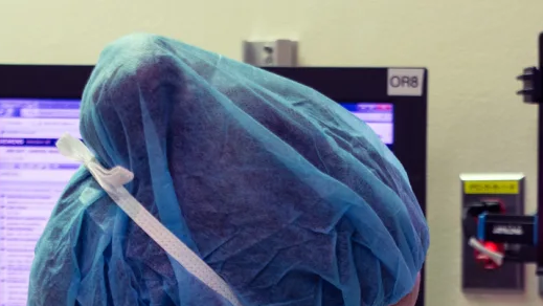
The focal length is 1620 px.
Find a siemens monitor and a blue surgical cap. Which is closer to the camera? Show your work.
Siemens monitor: pixel (28, 203), depth: about 143.7 cm
Blue surgical cap: pixel (227, 211), depth: about 96.3 cm
Comparison: 96.3 < 143.7
Answer: blue surgical cap
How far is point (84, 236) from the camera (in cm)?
98.1
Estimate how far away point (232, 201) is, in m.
0.963
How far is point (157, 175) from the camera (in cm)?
95.4
